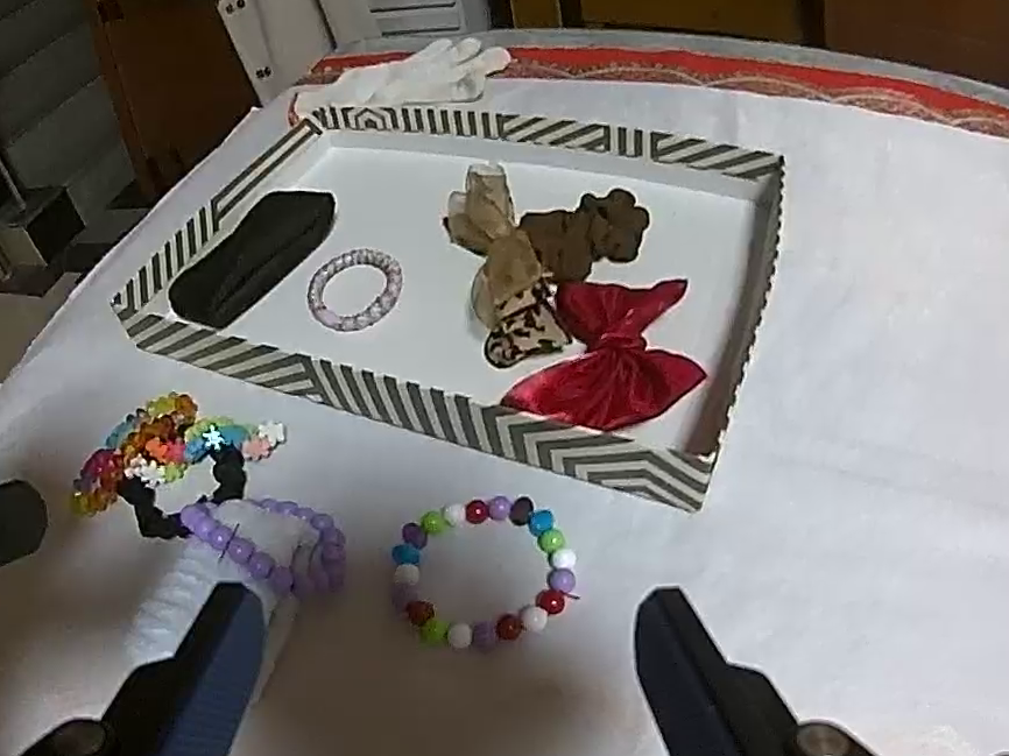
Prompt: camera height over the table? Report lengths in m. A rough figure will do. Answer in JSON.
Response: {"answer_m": 0.25}

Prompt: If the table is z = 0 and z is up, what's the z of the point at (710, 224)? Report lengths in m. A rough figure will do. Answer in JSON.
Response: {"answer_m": 0.00}

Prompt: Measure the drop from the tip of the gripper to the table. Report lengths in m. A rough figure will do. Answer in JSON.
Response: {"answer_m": 0.13}

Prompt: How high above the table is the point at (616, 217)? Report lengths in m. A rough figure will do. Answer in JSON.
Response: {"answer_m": 0.02}

